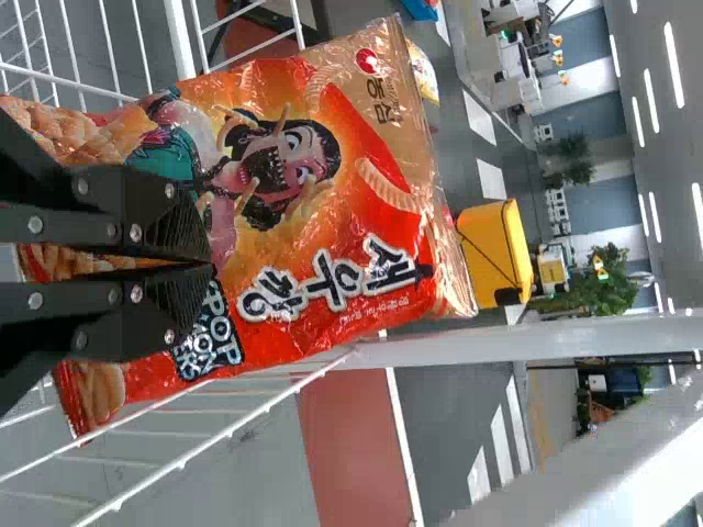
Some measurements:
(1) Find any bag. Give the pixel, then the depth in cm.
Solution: x=331, y=199, 21.4 centimetres
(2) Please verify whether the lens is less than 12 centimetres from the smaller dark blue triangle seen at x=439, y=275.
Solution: No smaller dark blue triangle in view, so I can't say.
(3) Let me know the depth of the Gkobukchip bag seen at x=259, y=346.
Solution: I don't see the Gkobukchip bag anywhere in the frame.
